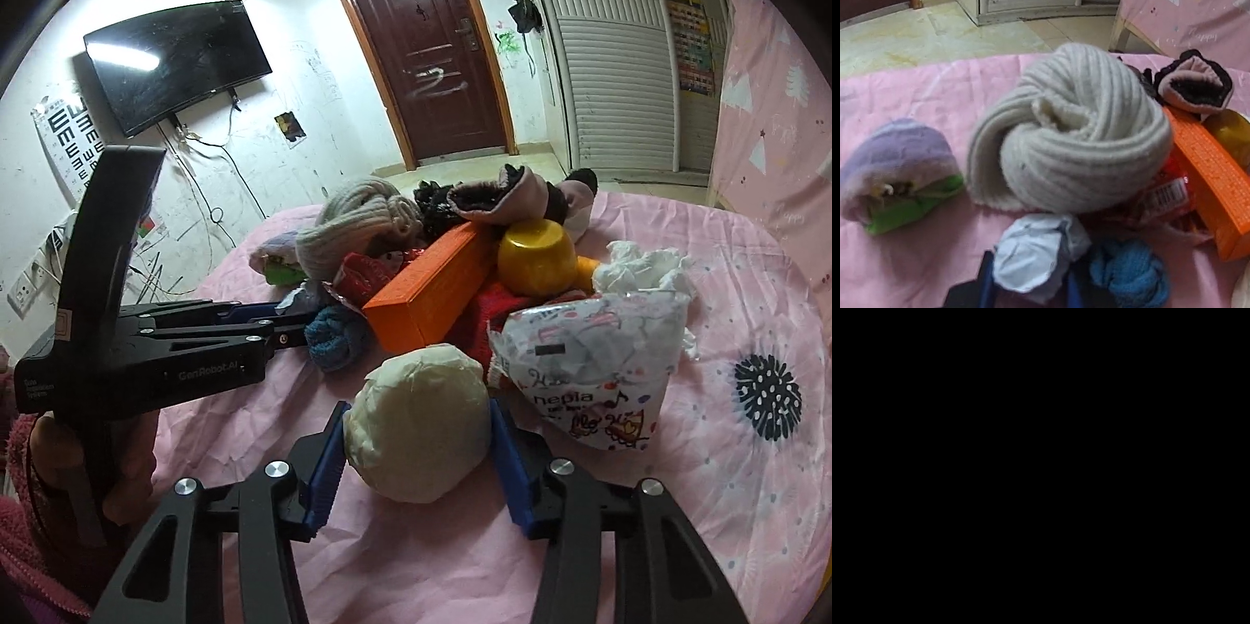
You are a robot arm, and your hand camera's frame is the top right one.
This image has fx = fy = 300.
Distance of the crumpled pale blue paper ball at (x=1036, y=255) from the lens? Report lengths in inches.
Looks like 4.1 in.

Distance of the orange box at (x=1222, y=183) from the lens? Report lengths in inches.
Looks like 4.4 in.

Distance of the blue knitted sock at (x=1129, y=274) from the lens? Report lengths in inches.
Looks like 4.0 in.

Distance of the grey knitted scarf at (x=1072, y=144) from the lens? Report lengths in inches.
Looks like 3.5 in.

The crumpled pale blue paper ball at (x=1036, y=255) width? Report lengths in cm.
Around 2.8 cm, I'd say.

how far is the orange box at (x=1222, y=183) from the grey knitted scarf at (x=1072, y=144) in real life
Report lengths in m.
Around 0.075 m, point to point.

